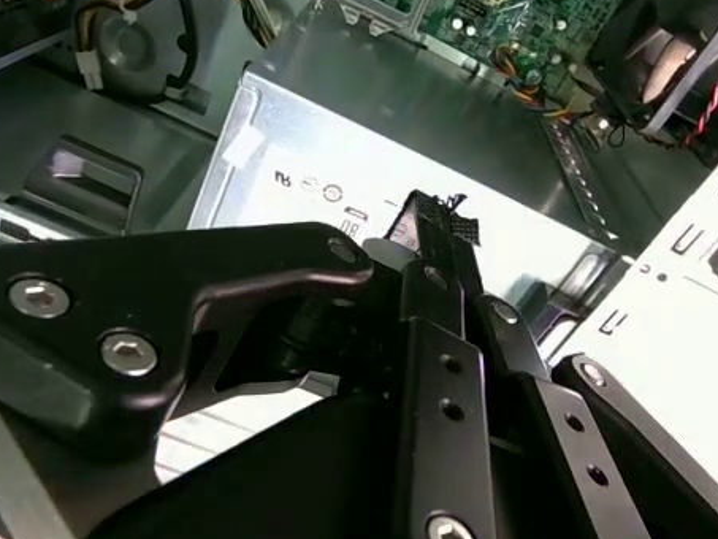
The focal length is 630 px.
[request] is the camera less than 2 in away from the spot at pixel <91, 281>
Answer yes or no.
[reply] No.
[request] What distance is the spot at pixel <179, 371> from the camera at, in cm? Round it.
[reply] 7 cm.
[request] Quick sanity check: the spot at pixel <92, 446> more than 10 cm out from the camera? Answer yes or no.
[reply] No.
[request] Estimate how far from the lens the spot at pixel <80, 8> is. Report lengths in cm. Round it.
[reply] 32 cm.
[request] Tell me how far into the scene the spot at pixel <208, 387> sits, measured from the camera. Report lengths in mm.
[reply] 97 mm.
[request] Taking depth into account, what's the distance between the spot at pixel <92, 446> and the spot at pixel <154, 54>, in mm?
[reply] 318 mm.
